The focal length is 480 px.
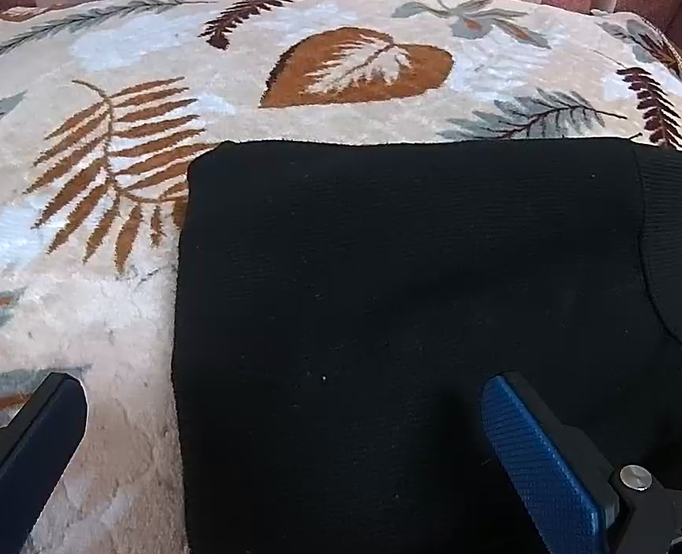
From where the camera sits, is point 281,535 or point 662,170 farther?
point 662,170

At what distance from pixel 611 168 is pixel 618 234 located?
0.025m

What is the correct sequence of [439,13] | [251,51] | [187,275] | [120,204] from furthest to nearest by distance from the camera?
[439,13] → [251,51] → [120,204] → [187,275]

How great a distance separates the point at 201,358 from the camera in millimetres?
134

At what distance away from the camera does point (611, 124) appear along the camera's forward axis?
1.035 ft

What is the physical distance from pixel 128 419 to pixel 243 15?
0.357 m

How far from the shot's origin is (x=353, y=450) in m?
0.125

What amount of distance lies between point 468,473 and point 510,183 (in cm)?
9.5

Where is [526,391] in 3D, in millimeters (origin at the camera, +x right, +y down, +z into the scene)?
(44, 27, 106)

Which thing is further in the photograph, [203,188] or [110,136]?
[110,136]

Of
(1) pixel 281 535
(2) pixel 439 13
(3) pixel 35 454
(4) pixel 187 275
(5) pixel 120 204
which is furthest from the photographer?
(2) pixel 439 13

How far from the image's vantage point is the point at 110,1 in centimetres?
39.4

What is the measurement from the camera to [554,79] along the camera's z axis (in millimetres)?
349

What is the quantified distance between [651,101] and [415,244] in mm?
382

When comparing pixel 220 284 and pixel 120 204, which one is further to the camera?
pixel 120 204

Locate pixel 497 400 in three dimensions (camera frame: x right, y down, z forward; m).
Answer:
(0.039, 0.031, 0.112)

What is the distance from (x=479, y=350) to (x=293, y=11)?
1.206 feet

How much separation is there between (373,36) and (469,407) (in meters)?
0.331

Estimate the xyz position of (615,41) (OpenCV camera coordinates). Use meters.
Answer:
(0.329, -0.259, 0.445)

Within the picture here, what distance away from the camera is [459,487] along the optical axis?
0.399 feet

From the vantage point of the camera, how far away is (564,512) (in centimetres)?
7.5

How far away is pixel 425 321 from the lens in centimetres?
14.4

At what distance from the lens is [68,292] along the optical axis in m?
0.176
